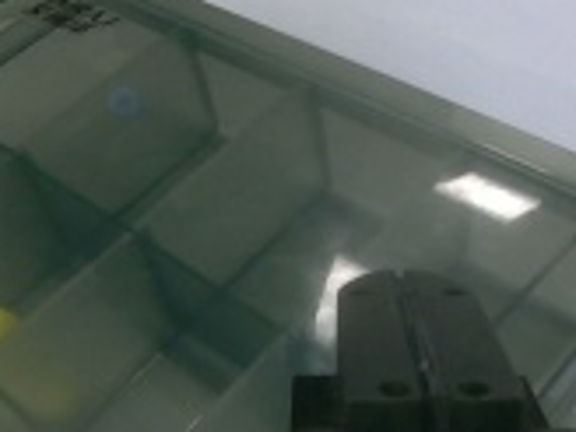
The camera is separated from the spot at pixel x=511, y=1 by 28.4 centimetres.
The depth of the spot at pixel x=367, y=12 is 29.4 centimetres.
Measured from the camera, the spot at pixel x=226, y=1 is 31.4 centimetres away.
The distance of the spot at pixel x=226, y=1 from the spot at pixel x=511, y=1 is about 11.0 centimetres.
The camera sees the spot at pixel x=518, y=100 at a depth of 24.8 centimetres.
